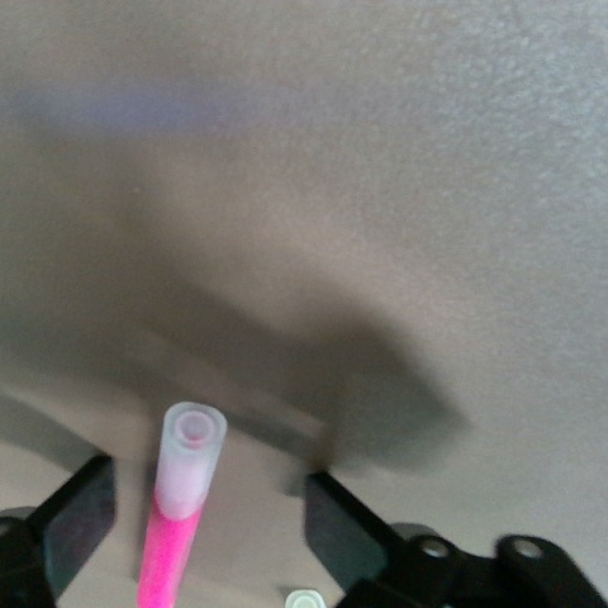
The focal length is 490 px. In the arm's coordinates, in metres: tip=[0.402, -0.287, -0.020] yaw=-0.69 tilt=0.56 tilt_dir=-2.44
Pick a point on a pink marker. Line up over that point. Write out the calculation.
Pink marker: pixel (176, 519)
Where the gripper would land: (213, 495)
Gap right in the image ≈ -0.007 m
Gap up in the image ≈ 0.015 m, after correcting for the viewing angle (in raw pixels, the point is below the landing spot)
Image right, in the arm's axes = (cos(yaw), sin(yaw)) = (cos(-0.69), sin(-0.69)) = (0.771, -0.637)
Image up, in the arm's axes = (-sin(yaw), cos(yaw)) = (0.637, 0.771)
Move = gap right × image right + gap up × image up = -0.007 × (0.771, -0.637) + 0.015 × (0.637, 0.771) = (0.004, 0.016) m
Target = tip + move = (0.402, -0.287) + (0.004, 0.016) = (0.406, -0.271) m
Length of the move = √(0.004² + 0.016²) = 0.016 m
Lined up before moving (within 0.02 m)? 0.016 < 0.02, so yes
